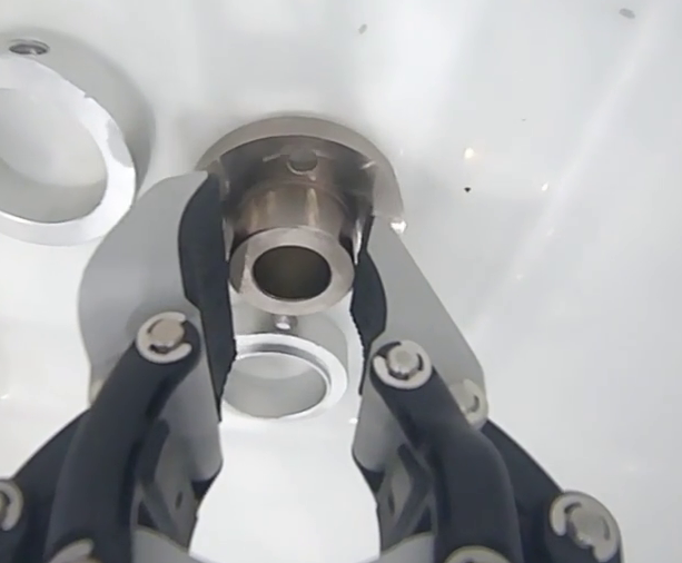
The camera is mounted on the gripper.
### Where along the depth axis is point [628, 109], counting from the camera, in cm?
Roughly 13 centimetres from the viewpoint.

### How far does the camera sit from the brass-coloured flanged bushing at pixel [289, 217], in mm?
I'd say 125 millimetres.

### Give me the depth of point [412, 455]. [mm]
Depth: 83 millimetres.

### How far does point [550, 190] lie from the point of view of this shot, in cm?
Roughly 14 centimetres from the viewpoint.

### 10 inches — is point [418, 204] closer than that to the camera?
yes

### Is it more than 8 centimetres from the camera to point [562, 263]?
yes

